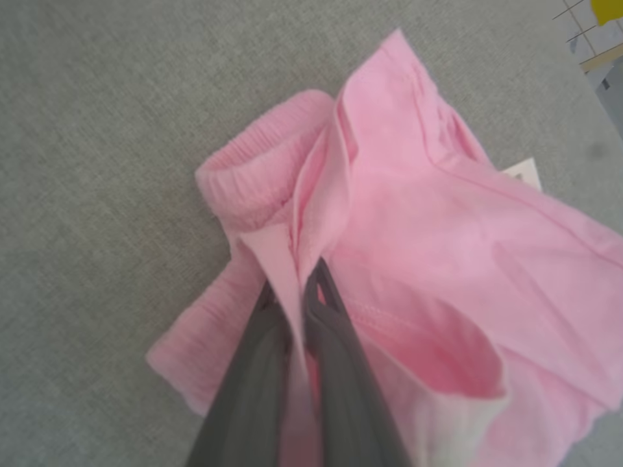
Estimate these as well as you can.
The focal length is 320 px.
camera-to-spot at pixel (x=147, y=346) distance: 11.3 centimetres
sensor-to-spot at pixel (x=5, y=424) distance: 10.0 centimetres
depth at the folded garment at (x=423, y=240): 14.2 centimetres
distance from camera to the spot at pixel (x=559, y=103): 19.9 centimetres
distance from camera to the spot at pixel (x=13, y=384): 10.1 centimetres
measured depth of the spot at pixel (x=48, y=416): 10.4 centimetres
more distant of the spot at pixel (x=510, y=100) / the spot at pixel (x=169, y=431): the spot at pixel (x=510, y=100)
distance the folded garment at (x=423, y=240) to the spot at pixel (x=48, y=416): 15.7 centimetres
